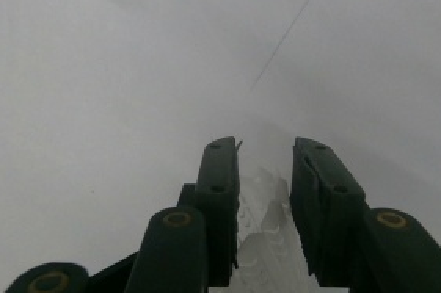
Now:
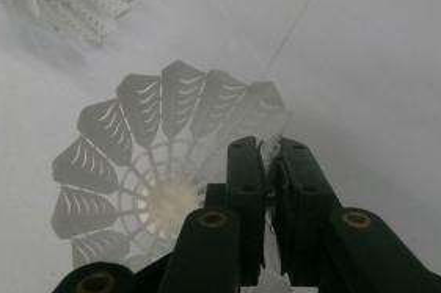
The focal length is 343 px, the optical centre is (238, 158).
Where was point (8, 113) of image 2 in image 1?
[33, 25]
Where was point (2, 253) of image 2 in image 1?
[39, 169]
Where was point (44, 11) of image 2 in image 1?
out of view
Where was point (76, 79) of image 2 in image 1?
out of view
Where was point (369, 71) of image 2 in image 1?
out of view
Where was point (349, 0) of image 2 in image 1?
out of view
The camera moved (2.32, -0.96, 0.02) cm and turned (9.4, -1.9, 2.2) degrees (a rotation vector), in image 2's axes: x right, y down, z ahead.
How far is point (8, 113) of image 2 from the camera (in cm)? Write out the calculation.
In image 1: (33, 25)
Lens distortion: small
Without the rotation = (33, 25) rotated by (-9.4, 1.9, -2.2) degrees = (53, 95)
Disparity in x = 53 - 8 = 45 px
Pixels from centre = 53 - 238 = -185 px
Depth = (focal length * move right - pixels from centre * move ahead) / disparity = (343 * 2.32 - (-185) * 0.02) / 45 = (795.76 - (-3.7)) / 45 = 799.46 / 45 = 17.8 cm
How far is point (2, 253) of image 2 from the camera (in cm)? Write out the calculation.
In image 1: (39, 169)
Lens distortion: small
Without the rotation = (39, 169) rotated by (-9.4, 1.9, -2.2) degrees = (52, 233)
Disparity in x = 52 - 2 = 50 px
Pixels from centre = 52 - 238 = -186 px
Depth = (focal length * move right - pixels from centre * move ahead) / disparity = (343 * 2.32 - (-186) * 0.02) / 50 = (795.76 - (-3.72)) / 50 = 799.48 / 50 = 16.0 cm
